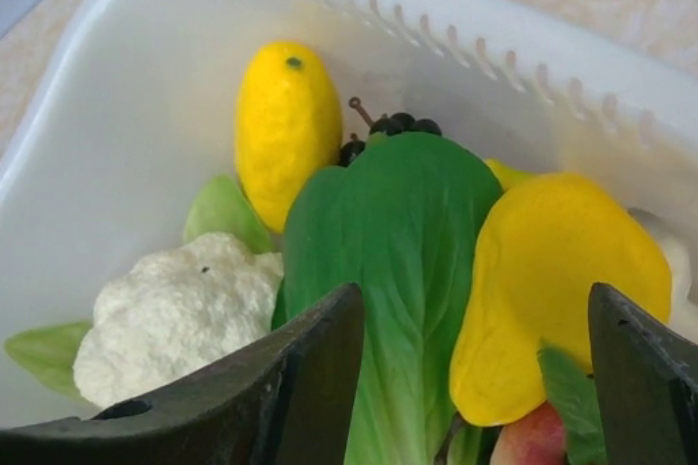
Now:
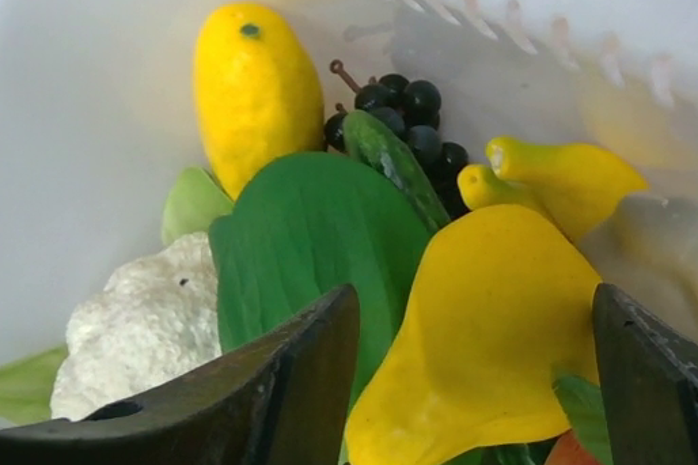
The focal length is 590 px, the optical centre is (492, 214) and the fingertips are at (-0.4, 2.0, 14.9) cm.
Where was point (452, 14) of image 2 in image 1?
[466, 59]
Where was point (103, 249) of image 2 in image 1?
[130, 241]
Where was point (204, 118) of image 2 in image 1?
[244, 131]
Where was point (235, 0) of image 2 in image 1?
[283, 39]
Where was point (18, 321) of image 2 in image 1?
[54, 293]
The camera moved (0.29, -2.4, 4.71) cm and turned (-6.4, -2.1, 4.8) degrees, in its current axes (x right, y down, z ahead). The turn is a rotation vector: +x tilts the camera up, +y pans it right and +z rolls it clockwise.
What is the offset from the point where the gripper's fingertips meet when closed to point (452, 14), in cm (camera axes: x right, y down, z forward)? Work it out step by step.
In image 1: (466, 59)
Lens distortion: small
Corrected for the turn = (466, 59) rotated by (6.4, 2.1, -4.8) degrees = (471, -12)
Parallax in y = -12 - 14 = -26 px
Pixels from centre = -12 - 214 = -226 px
Depth = (focal length * move down - pixels from centre * move ahead) / parallax = (590 * (-2.4) - (-226) * 4.71) / (-26) = (-1416 - (-1064.46)) / (-26) = -351.54 / (-26) = 13.5 cm
Right of the camera = (x - centre x) * depth / focal length = (452 - 492) * 13.5 / 590 = -0.9 cm
Down from the camera = (y - centre y) * depth / focal length = (14 - 214) * 13.5 / 590 = -4.6 cm
From the fingertips = (right, down, depth) - fingertips = (-0.9, -4.6, 13.5) - (-0.4, 2.0, 14.9) = (-0.5, -6.6, -1.4) cm
Between the fingers? no
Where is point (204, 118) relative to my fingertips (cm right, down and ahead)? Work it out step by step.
In image 1: (244, 131)
Lens distortion: small
Corrected for the turn = (244, 131) rotated by (6.4, 2.1, -4.8) degrees = (256, 85)
Parallax in x = 256 - 204 = 52 px
Pixels from centre = 256 - 492 = -236 px
Depth = (focal length * move right - pixels from centre * move ahead) / parallax = (590 * 0.29 - (-236) * 4.71) / 52 = (171.1 - (-1111.56)) / 52 = 1282.66 / 52 = 24.7 cm
Right of the camera = (x - centre x) * depth / focal length = (204 - 492) * 24.7 / 590 = -12.1 cm
Down from the camera = (y - centre y) * depth / focal length = (118 - 214) * 24.7 / 590 = -4.0 cm
From the fingertips = (right, down, depth) - fingertips = (-12.1, -4.0, 24.7) - (-0.4, 2.0, 14.9) = (-11.7, -6.0, 9.8) cm
Between the fingers? no
